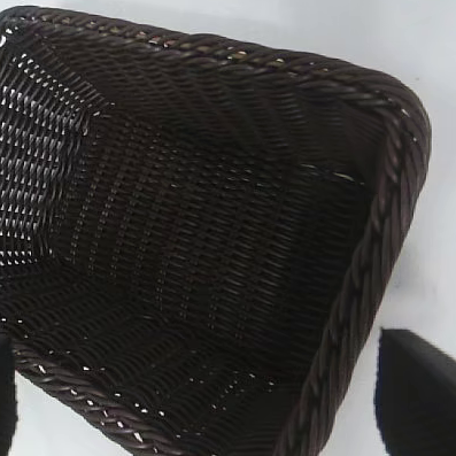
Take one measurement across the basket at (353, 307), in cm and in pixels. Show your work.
Actual size ≈ 18.6 cm
Edge pixels: (83, 416), (227, 39)
Size in the image = sqrt((227 - 83)^2 + (416 - 39)^2) = 404 px
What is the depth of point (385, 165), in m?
0.222
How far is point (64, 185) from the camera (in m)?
0.432
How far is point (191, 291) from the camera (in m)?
0.365
